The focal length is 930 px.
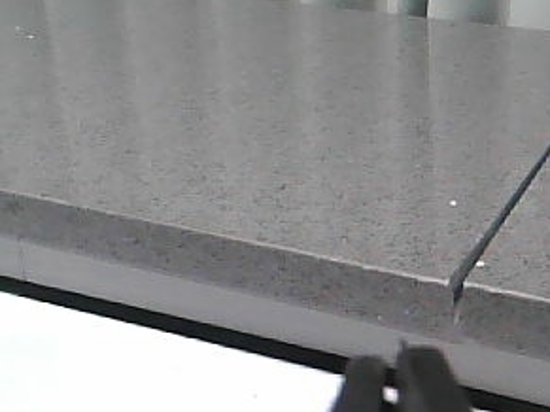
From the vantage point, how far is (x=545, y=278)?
1.853 feet

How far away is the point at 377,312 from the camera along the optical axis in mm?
603

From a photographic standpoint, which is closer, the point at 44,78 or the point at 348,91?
the point at 348,91

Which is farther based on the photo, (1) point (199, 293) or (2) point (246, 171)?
(2) point (246, 171)

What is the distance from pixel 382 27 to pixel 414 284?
24.17 inches

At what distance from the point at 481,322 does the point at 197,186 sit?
0.25m

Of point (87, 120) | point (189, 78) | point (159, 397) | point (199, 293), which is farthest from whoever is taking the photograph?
point (189, 78)

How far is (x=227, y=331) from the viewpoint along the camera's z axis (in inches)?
27.36

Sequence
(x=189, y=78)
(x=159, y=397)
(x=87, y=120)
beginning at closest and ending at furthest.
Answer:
(x=159, y=397) < (x=87, y=120) < (x=189, y=78)

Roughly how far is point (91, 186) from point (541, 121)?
0.39 m

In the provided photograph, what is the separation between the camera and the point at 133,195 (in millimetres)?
705

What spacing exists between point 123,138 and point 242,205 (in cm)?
17.6

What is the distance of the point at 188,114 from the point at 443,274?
0.36m

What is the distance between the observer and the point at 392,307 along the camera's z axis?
59.5 cm

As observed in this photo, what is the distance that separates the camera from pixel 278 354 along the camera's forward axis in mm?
677

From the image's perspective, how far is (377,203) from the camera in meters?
0.67

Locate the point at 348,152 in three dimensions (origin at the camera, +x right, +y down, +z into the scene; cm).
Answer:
(6.0, -4.4, 76.1)

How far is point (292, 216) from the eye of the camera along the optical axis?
0.66 meters

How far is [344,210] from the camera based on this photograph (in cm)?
66.3

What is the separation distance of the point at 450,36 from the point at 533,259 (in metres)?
0.55

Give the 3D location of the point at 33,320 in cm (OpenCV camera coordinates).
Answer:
(-18.1, 8.6, 74.2)

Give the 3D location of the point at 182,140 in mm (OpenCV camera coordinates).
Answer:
(-78, -56, 804)
